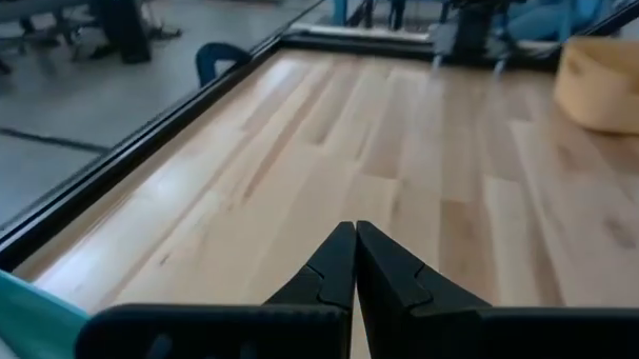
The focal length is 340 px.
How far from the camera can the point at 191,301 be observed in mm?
243

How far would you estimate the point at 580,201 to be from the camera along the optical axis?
0.321m

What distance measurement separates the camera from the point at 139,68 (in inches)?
119.89

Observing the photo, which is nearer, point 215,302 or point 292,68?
point 215,302

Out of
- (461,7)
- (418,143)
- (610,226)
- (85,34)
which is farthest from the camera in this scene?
(85,34)

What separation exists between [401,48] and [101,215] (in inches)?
22.12

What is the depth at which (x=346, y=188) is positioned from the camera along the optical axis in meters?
0.341

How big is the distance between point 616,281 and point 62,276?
418 mm

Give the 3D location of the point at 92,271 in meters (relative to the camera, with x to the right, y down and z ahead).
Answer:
(-0.175, 0.070, 0.264)

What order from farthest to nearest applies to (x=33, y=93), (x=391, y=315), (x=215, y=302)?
1. (x=33, y=93)
2. (x=215, y=302)
3. (x=391, y=315)

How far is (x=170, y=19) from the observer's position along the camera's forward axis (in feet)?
14.148

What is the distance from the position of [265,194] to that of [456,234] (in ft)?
0.588

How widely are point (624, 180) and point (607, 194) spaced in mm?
38

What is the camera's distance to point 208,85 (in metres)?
0.510

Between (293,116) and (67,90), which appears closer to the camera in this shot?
(293,116)

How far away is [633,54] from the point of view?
0.466 metres

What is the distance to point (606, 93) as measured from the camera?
387 millimetres

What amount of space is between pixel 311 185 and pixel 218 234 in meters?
0.102

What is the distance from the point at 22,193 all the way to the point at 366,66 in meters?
1.926

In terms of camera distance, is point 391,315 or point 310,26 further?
point 310,26

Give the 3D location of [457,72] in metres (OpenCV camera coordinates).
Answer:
(0.241, -0.188, 0.588)

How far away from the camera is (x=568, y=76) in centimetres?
44.4

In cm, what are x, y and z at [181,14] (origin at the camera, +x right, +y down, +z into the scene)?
(-182.5, -218.9, 451.3)
